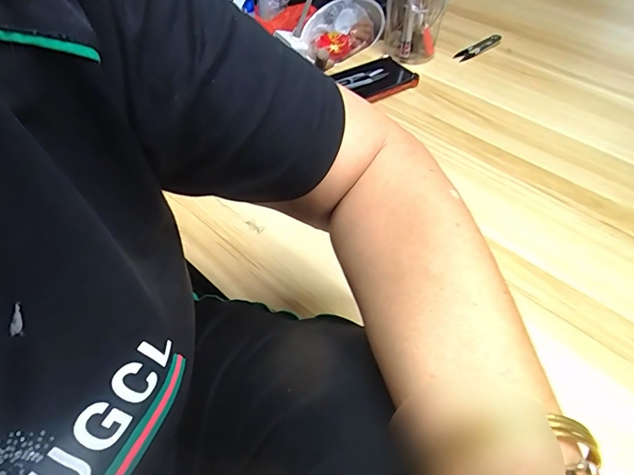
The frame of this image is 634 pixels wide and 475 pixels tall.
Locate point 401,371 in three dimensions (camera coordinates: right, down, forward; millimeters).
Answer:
(34, 53, 158)

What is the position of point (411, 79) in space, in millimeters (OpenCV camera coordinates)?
(136, -228, 576)

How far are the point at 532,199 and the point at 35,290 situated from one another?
46.2cm

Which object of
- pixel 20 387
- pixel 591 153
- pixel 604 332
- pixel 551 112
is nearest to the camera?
pixel 20 387

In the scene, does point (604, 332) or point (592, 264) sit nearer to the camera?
point (604, 332)

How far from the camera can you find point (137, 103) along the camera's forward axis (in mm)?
159

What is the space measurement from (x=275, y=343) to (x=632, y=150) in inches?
20.77

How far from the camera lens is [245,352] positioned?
0.891ft

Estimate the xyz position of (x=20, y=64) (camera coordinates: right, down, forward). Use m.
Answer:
(-0.097, -0.056, 0.130)

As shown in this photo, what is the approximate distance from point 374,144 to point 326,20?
2.086ft

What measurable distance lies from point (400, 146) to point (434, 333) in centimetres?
10.8

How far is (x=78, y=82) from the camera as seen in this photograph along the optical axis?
0.142m

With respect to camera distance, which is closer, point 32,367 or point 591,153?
point 32,367

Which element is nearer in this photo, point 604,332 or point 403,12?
point 604,332

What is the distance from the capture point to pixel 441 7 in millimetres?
578

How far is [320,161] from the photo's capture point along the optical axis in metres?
0.202

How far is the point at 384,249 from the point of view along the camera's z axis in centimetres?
19.0

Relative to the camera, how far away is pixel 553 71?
0.608 meters

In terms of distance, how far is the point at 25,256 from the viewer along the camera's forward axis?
147mm

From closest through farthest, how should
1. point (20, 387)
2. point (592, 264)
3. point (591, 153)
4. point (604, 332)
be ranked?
point (20, 387), point (604, 332), point (592, 264), point (591, 153)

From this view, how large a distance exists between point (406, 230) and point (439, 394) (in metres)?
0.074

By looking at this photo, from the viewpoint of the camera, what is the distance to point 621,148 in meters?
0.511

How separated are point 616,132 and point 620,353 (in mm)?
346
